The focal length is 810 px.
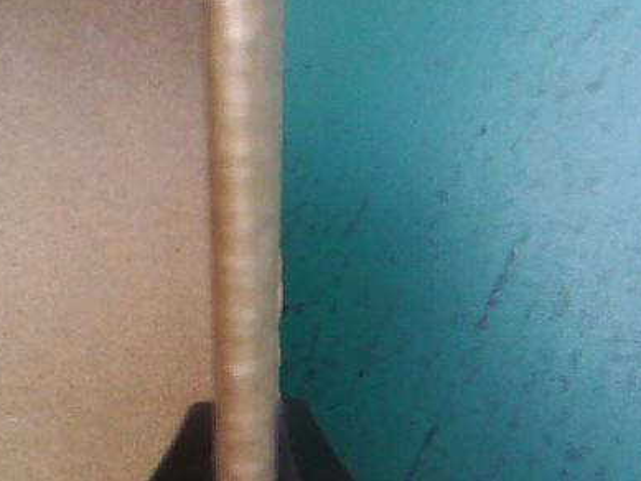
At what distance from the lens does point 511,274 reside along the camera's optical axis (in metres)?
0.24

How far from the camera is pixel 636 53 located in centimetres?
24.2

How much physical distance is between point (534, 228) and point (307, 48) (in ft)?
0.31

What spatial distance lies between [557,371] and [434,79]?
9.4cm

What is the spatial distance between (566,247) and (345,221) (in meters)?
0.06

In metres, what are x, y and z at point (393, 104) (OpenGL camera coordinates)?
(0.022, 0.043, -0.260)

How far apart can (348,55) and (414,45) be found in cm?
2.1

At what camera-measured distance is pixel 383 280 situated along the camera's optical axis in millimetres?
250

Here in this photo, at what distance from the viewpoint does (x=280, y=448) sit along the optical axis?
3.90 inches

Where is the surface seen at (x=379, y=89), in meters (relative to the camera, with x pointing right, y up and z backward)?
(0.019, 0.048, -0.262)

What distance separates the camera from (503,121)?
24.9 cm

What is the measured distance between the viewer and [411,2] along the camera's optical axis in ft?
0.87

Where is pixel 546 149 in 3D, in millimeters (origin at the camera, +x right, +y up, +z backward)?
(64, 26, -244)

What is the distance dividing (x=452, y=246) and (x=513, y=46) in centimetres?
6.3

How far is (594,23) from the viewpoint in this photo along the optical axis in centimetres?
24.7

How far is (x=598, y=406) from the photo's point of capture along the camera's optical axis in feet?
0.75

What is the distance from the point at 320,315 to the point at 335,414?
30 millimetres

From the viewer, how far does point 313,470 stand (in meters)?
0.10
